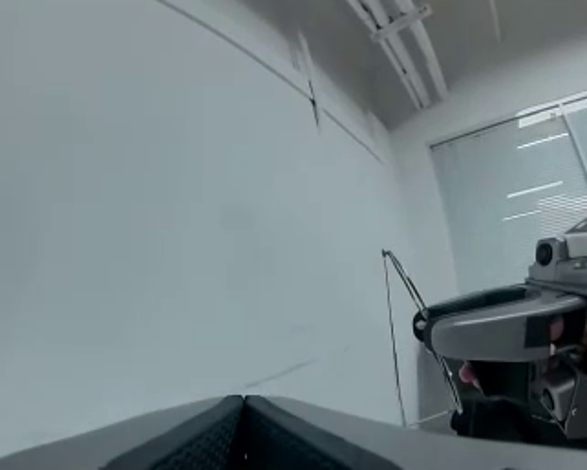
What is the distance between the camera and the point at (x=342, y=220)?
About 44.4 inches from the camera.
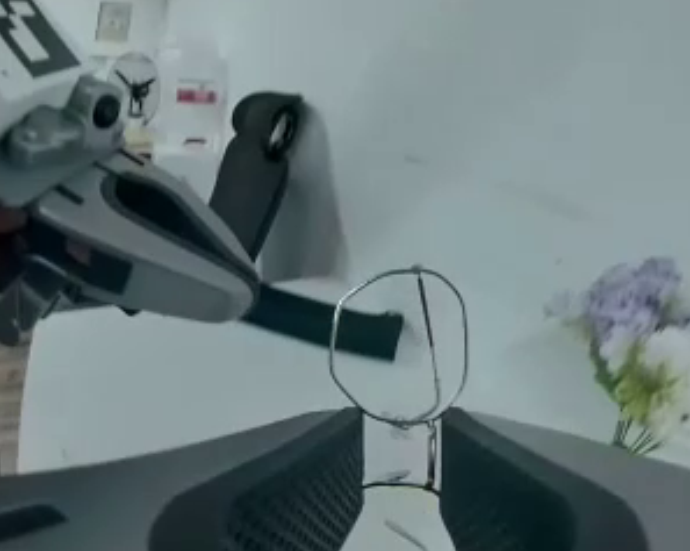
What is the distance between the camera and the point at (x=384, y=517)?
About 13.7 inches from the camera.
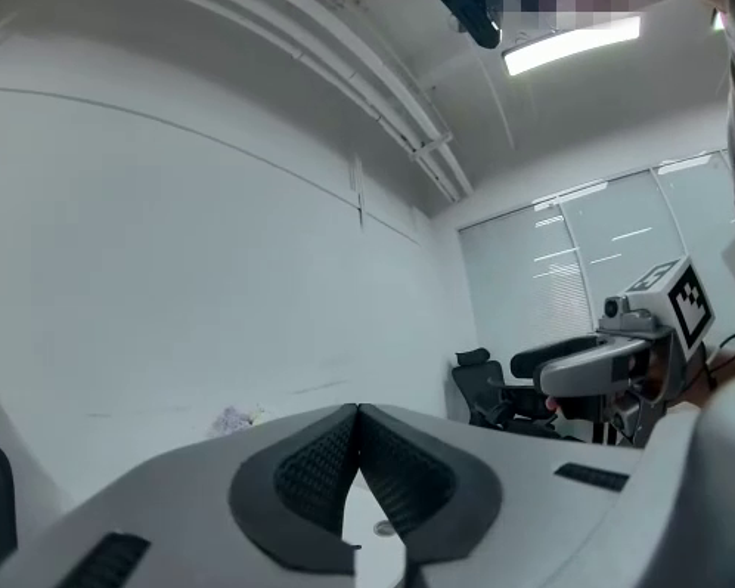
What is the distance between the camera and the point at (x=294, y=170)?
About 42.0 inches from the camera.
